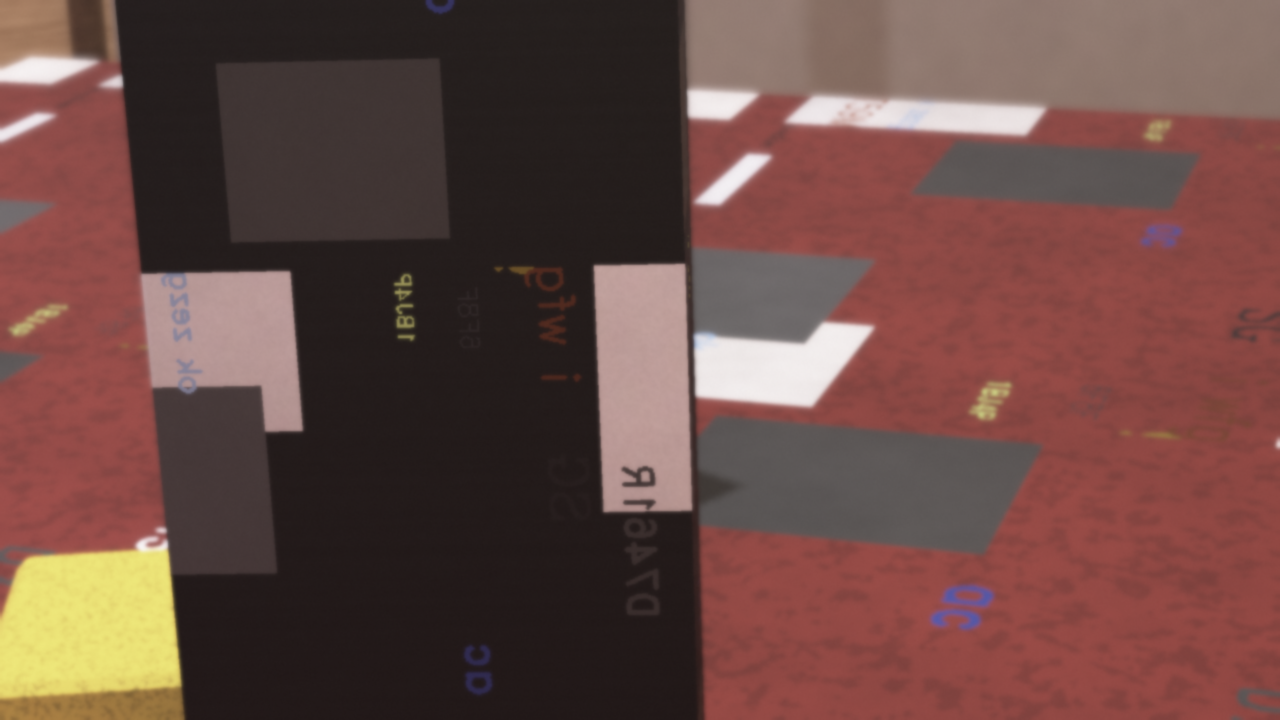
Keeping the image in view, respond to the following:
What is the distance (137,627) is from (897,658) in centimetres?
16.3

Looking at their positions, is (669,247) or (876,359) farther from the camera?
(876,359)

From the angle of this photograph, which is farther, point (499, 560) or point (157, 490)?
point (157, 490)

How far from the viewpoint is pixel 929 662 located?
58.1 centimetres

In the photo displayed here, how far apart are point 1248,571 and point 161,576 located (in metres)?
0.25

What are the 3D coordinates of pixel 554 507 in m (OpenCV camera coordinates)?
(-0.014, 0.024, 0.431)

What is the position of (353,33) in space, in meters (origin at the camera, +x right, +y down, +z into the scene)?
(-0.043, -0.049, 0.407)

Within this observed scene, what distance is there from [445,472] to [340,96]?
63 millimetres

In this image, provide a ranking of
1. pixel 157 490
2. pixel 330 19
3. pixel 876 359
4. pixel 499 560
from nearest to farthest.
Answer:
pixel 330 19, pixel 499 560, pixel 157 490, pixel 876 359

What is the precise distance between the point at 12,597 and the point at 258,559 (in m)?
0.13

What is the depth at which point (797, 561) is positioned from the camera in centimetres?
63.4

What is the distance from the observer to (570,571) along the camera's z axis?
0.43 metres

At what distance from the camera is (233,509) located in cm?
43.3

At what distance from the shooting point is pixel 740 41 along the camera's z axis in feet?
13.64

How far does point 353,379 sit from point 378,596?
1.48 inches

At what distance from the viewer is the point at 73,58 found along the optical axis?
214.0cm

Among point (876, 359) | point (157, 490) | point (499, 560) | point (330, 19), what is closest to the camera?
point (330, 19)

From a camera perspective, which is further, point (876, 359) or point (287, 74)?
point (876, 359)

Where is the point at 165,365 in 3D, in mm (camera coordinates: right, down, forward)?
(-75, 1, 426)

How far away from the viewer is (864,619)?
0.60 metres

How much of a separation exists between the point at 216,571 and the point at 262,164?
0.227 feet

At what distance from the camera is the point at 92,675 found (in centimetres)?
51.4

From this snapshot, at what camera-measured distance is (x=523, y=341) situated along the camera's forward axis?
42.2 centimetres
